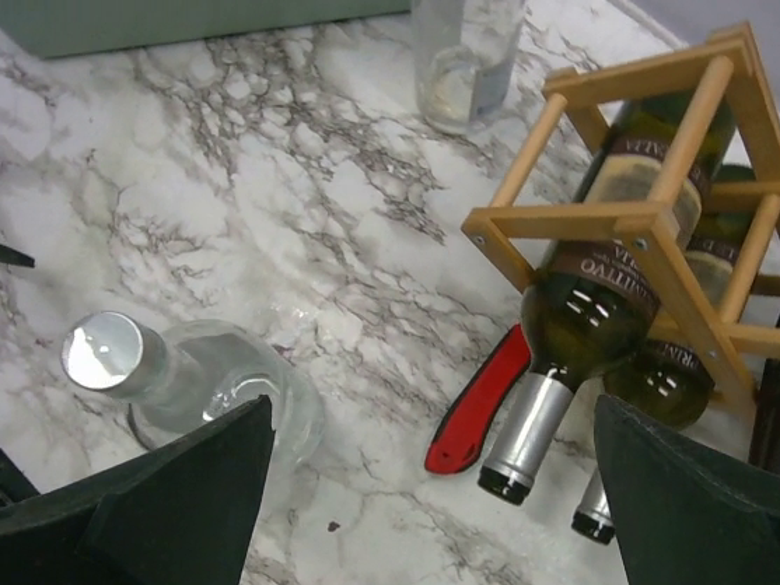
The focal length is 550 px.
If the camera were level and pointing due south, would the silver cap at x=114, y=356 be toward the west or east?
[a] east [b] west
a
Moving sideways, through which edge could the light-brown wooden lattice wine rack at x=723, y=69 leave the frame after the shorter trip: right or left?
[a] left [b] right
b
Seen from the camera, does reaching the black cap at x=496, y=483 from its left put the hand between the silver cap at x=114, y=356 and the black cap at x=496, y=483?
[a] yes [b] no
a
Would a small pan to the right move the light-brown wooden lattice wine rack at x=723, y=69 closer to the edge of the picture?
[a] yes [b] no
b
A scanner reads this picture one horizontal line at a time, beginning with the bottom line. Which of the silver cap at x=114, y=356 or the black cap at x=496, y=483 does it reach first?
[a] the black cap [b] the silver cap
a
